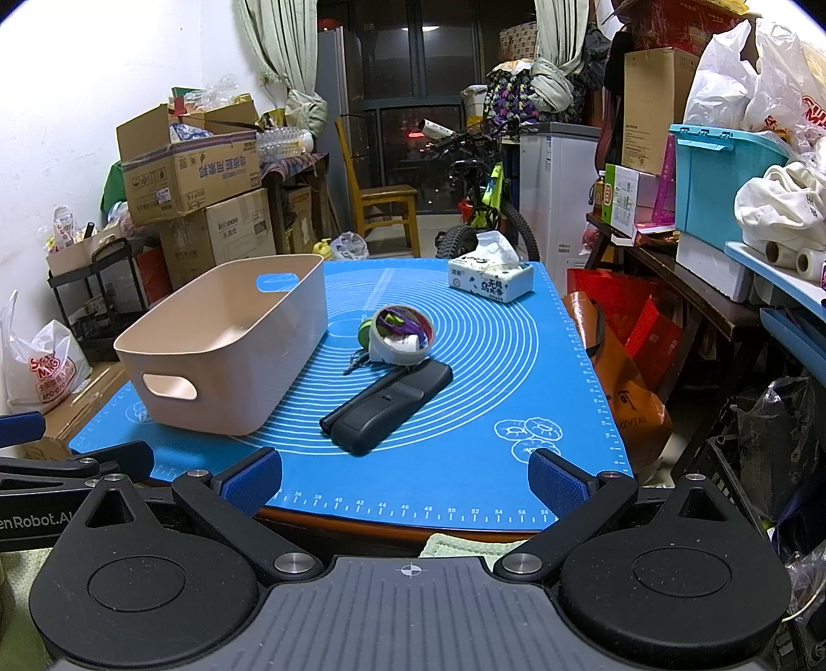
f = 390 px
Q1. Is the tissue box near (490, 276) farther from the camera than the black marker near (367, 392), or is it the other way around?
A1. I think the tissue box.

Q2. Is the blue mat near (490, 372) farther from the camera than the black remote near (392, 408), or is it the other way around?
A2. I think the blue mat.

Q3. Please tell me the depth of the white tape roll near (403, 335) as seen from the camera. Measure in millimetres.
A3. I'd say 484 mm.

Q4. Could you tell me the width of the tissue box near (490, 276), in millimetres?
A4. Somewhere near 108 mm.

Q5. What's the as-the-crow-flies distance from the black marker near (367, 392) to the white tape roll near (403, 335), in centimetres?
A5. The distance is about 10 cm.

